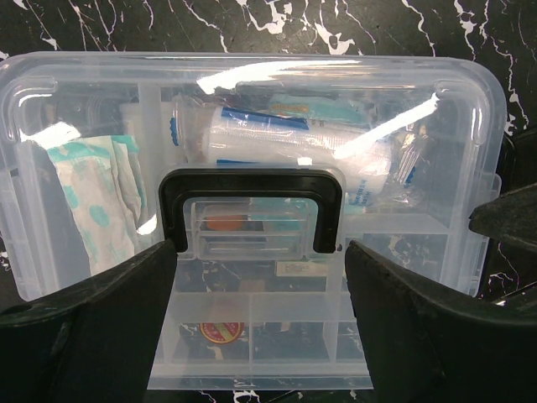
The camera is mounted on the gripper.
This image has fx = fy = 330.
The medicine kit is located 38 millimeters from the end effector's fingertips.
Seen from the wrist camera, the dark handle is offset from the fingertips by 32 millimeters left.
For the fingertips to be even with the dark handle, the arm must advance 14 millimeters.
